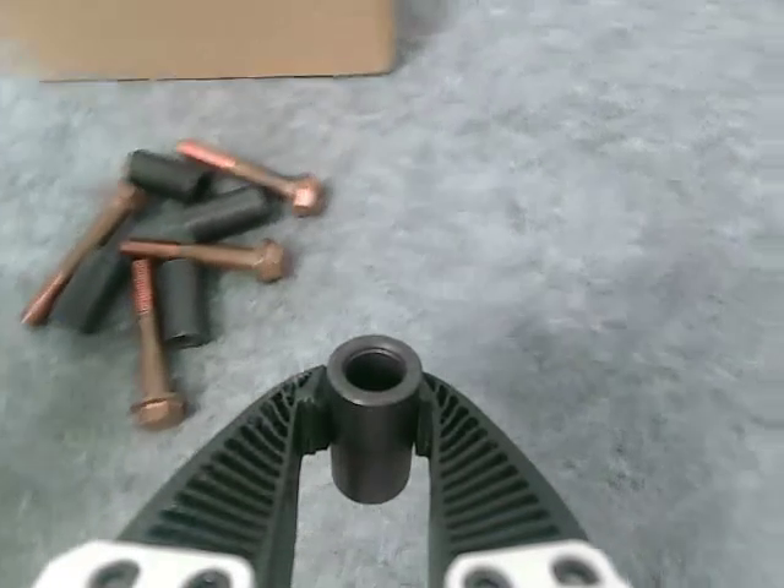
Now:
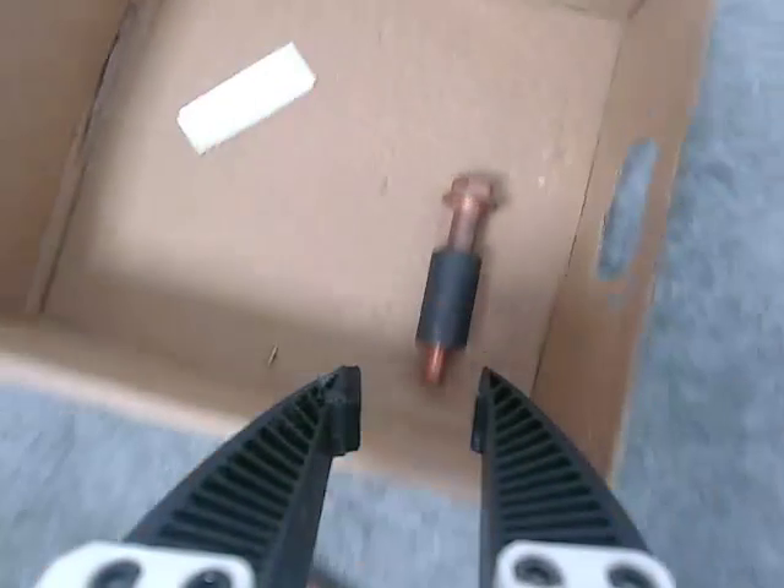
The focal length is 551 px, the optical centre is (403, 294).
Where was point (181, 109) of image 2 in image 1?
out of view
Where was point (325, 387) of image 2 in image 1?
on the gripper
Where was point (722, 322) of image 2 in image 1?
out of view
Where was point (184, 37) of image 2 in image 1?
out of view
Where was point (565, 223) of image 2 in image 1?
out of view
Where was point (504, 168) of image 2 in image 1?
out of view
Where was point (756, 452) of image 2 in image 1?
[556, 35]
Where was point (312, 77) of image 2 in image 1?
out of view
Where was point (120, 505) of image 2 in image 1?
[111, 159]
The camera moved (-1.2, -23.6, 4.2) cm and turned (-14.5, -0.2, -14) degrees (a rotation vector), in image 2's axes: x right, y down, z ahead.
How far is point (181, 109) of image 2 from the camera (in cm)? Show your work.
In image 1: out of view, so can't triangulate
Depth ≈ 20.7 cm
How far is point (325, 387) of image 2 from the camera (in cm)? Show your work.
In image 1: it moves with the camera, so can't triangulate
Depth ≈ 11.9 cm
